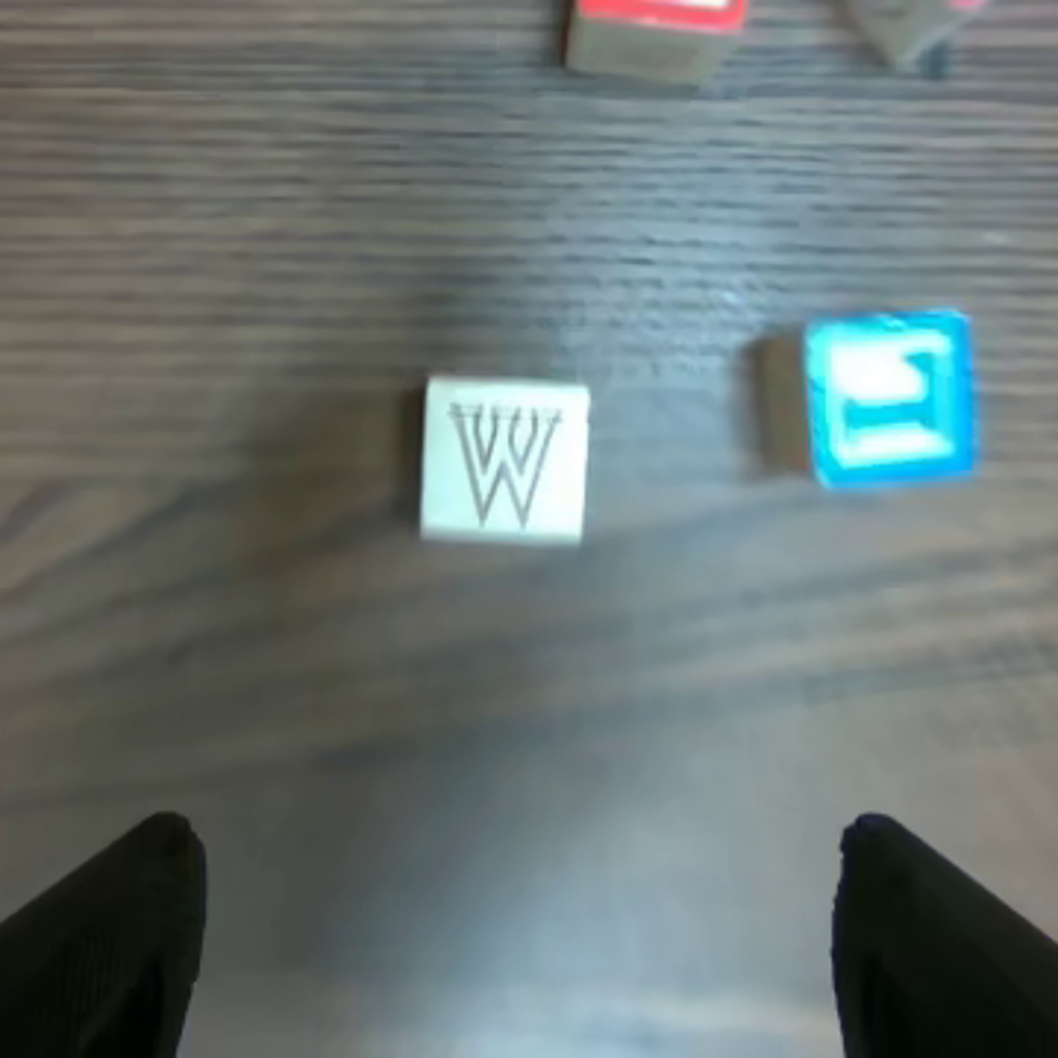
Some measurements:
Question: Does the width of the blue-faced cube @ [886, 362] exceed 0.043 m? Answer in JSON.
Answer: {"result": false}

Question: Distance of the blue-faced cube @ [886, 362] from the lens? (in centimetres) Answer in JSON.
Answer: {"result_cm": 17.4}

